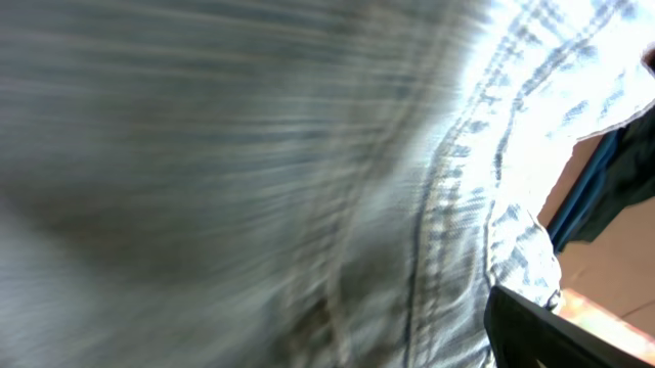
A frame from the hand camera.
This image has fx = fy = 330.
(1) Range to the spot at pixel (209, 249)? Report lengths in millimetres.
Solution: ~71 mm
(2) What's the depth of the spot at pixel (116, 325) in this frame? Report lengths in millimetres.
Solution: ~65 mm
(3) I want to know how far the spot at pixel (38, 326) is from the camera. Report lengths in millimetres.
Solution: ~57 mm
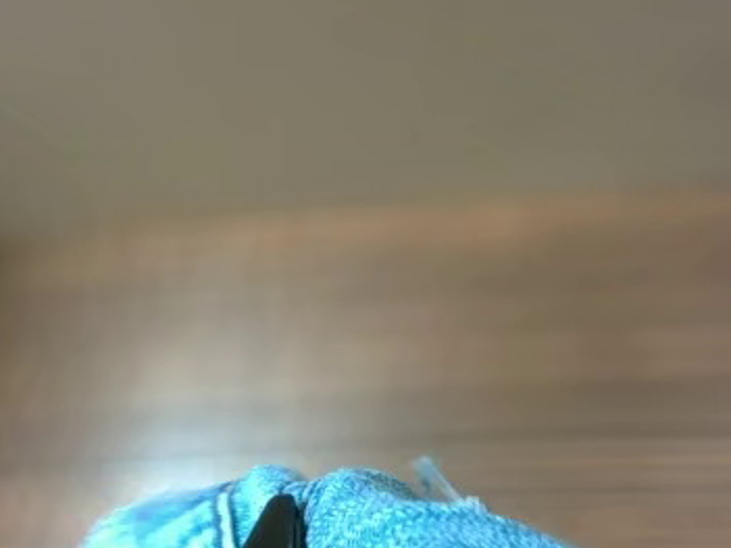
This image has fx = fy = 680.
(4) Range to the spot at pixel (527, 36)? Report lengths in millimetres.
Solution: ~482 mm
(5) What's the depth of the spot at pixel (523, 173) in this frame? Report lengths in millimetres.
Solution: ~613 mm
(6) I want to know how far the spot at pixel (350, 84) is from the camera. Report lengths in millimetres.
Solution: ~528 mm
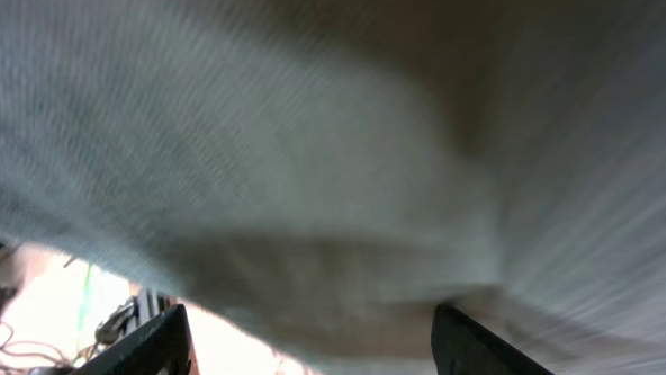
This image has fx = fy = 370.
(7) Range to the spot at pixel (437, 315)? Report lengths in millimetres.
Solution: ~94 mm
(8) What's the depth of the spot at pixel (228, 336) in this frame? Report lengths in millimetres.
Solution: ~354 mm
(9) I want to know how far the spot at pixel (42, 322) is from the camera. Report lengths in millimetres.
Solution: ~475 mm
